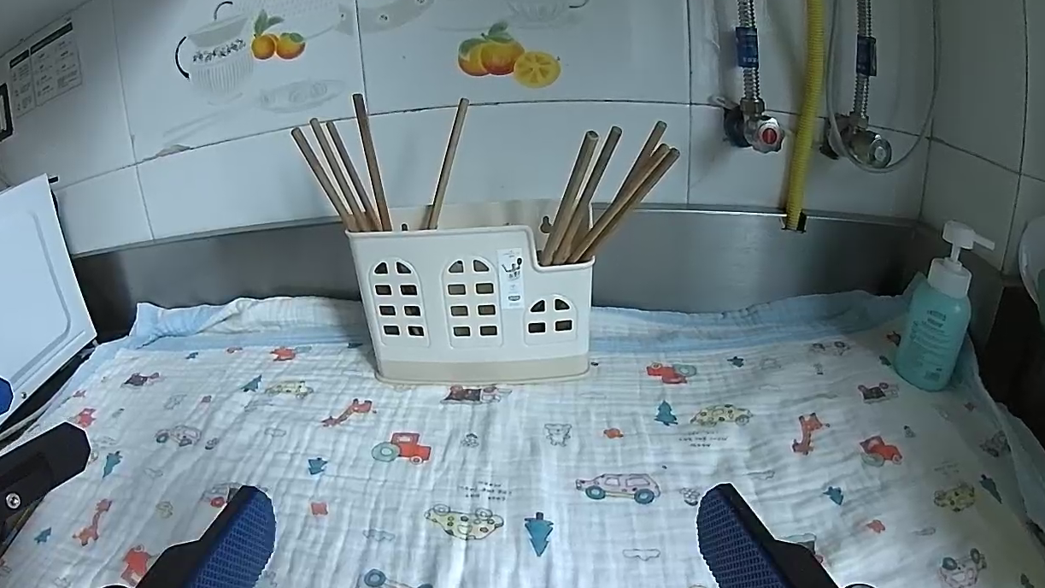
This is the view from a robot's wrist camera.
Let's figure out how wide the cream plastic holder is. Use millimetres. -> 189 millimeters.
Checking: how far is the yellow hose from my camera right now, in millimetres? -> 467 millimeters.
